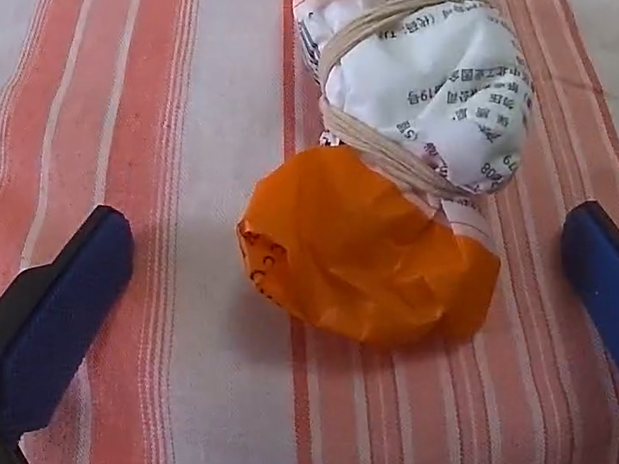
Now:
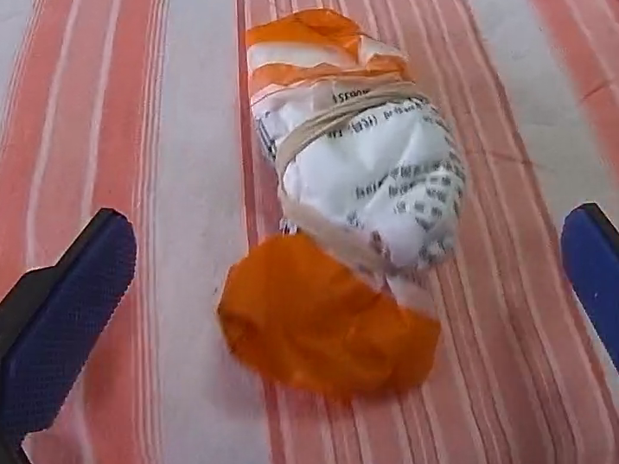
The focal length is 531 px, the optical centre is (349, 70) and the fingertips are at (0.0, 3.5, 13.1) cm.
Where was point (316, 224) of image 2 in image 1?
[362, 136]
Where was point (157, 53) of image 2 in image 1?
out of view
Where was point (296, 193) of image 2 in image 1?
[340, 101]
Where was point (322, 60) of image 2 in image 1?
out of view
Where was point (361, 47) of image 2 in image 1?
out of view
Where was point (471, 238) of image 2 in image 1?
[536, 169]
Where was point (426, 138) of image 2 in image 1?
[491, 39]
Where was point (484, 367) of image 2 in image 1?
[545, 317]
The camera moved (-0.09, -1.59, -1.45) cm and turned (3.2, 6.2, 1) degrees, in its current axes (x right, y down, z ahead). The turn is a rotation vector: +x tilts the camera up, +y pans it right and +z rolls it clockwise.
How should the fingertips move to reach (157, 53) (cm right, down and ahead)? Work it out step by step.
Match in image 1: out of view, so can't triangulate
Estimated depth ≈ 17.0 cm
Right of the camera ≈ -6.5 cm
Down from the camera ≈ -0.6 cm
Offset = (right, down, depth) − fingertips = (-6.5, -0.6, 17.0) − (0.0, 3.5, 13.1) = (-6.5, -4.1, 3.9) cm
Between the fingers? no
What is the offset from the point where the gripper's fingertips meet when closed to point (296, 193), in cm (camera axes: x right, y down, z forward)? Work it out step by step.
Match in image 1: (340, 101)
Lens distortion: small
Without the rotation = (340, 101) rotated by (-3.2, -6.2, -1) degrees = (283, 132)
Shift in y = 132 − 193 = -61 px
Pixels from centre = 132 − 70 = 62 px
Depth = (focal length × move down − pixels from centre × move ahead) ÷ shift = (531 × (-1.59) − 62 × (-1.45)) ÷ (-61) = (-844.29 − (-89.9)) ÷ (-61) = -754.39 ÷ (-61) = 12.4 cm
Right of the camera = (x − centre x) × depth ÷ focal length = (296 − 349) × 12.4 ÷ 531 = -1.2 cm
Down from the camera = (y − centre y) × depth ÷ focal length = (193 − 70) × 12.4 ÷ 531 = 2.9 cm
Offset = (right, down, depth) − fingertips = (-1.2, 2.9, 12.4) − (0.0, 3.5, 13.1) = (-1.2, -0.6, -0.7) cm
Between the fingers? yes
